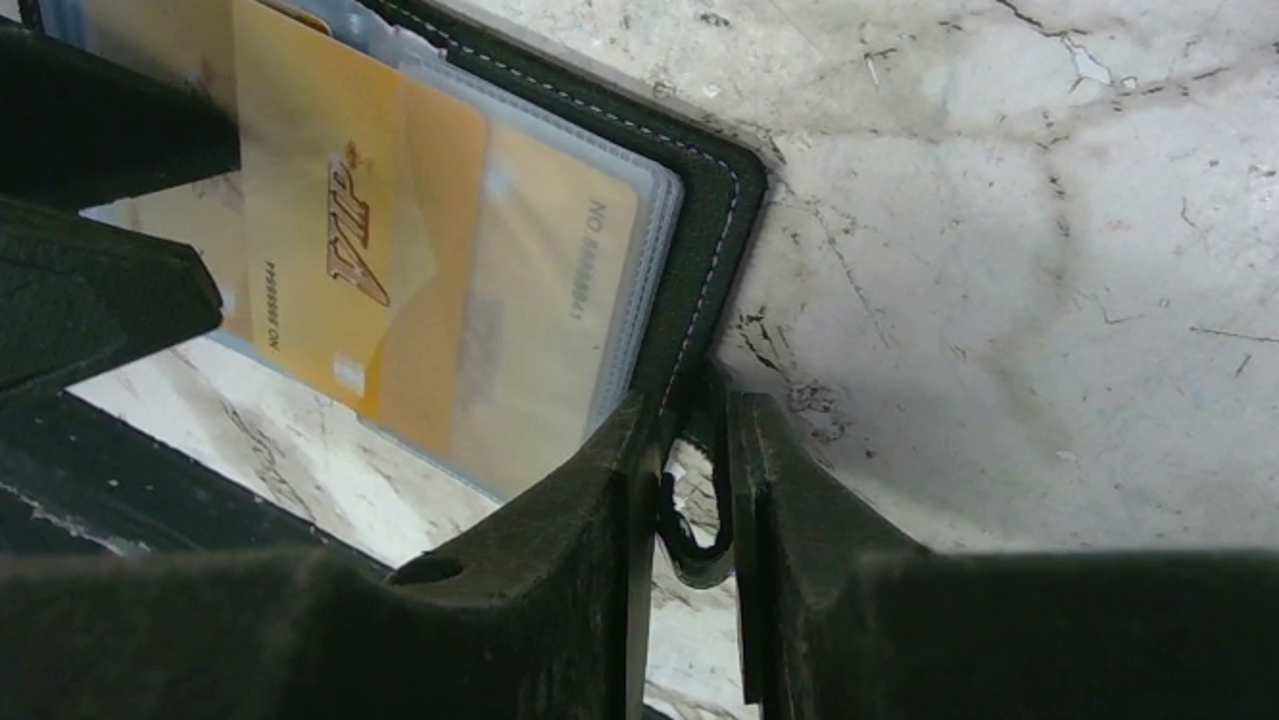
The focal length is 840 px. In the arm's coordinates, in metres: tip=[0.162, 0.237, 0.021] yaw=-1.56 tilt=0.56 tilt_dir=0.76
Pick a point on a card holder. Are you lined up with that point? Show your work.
Card holder: pixel (686, 175)
Where the gripper would land: (708, 394)
Offset right in the picture ~ -0.003 m
Offset up in the picture ~ 0.042 m
Picture right, in the arm's axes = (cos(yaw), sin(yaw)) = (cos(-1.56), sin(-1.56)) = (0.011, -1.000)
Picture up, in the arm's axes = (-sin(yaw), cos(yaw)) = (1.000, 0.011)
Move = offset right * picture right + offset up * picture up = -0.003 * (0.011, -1.000) + 0.042 * (1.000, 0.011) = (0.042, 0.003) m
Target = tip + move = (0.162, 0.237) + (0.042, 0.003) = (0.204, 0.240) m
Length of the move = sqrt(0.042**2 + 0.003**2) = 0.042 m
Lined up (within 0.02 m)? 0.042 >= 0.02, so no
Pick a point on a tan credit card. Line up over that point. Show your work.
Tan credit card: pixel (156, 0)
Where the gripper would land: (708, 394)
Offset right in the picture ~ -0.107 m
Offset up in the picture ~ 0.065 m
Picture right, in the arm's axes = (cos(yaw), sin(yaw)) = (cos(-1.56), sin(-1.56)) = (0.011, -1.000)
Picture up, in the arm's axes = (-sin(yaw), cos(yaw)) = (1.000, 0.011)
Move = offset right * picture right + offset up * picture up = -0.107 * (0.011, -1.000) + 0.065 * (1.000, 0.011) = (0.064, 0.108) m
Target = tip + move = (0.162, 0.237) + (0.064, 0.108) = (0.226, 0.345) m
Length of the move = sqrt(0.064**2 + 0.108**2) = 0.126 m
Lined up before the move (within 0.02 m)? 0.126 >= 0.02, so no
